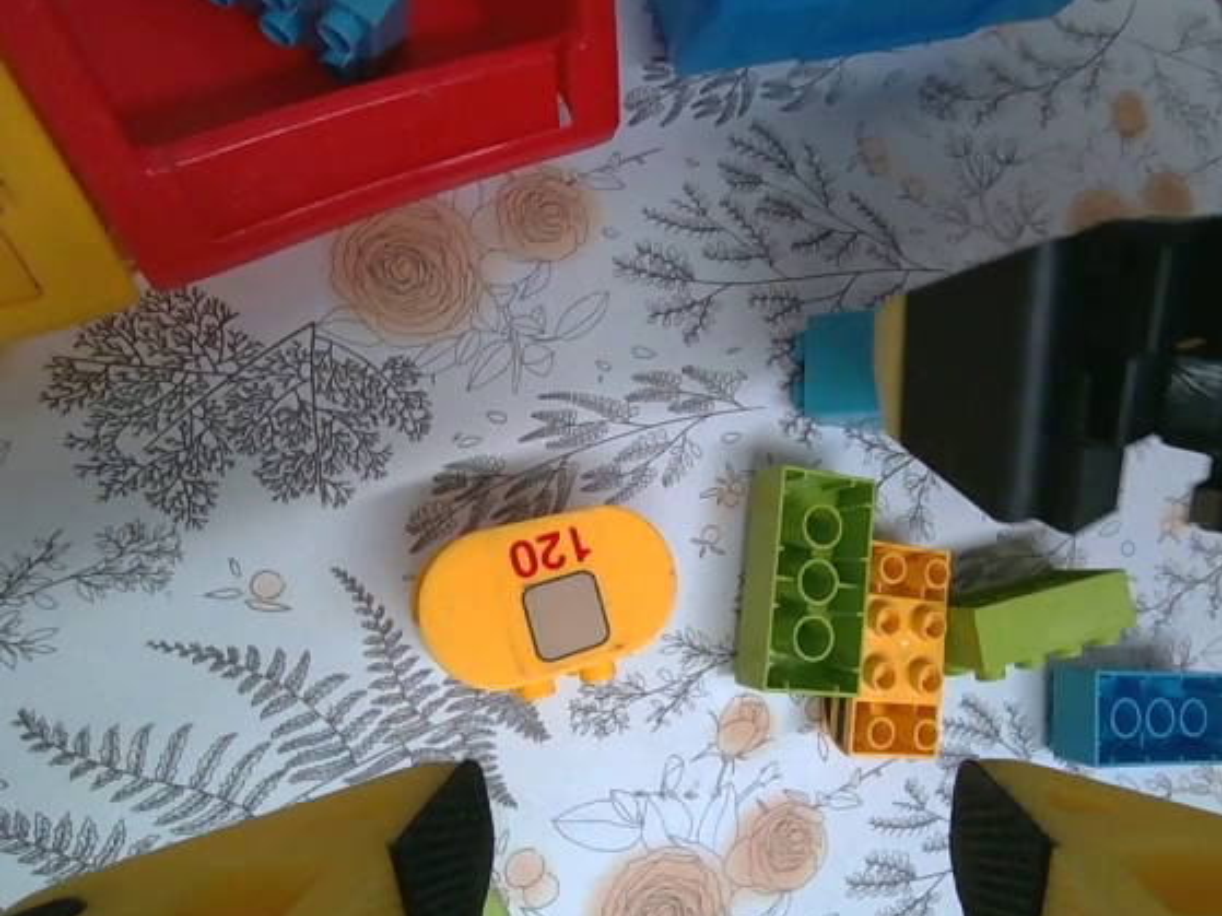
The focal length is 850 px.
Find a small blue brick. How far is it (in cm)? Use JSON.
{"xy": [1115, 718], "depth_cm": 29.0}
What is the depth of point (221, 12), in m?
0.22
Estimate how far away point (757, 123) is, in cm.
27.6
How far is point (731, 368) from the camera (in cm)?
26.4
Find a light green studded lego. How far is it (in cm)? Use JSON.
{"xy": [809, 519], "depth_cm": 25.5}
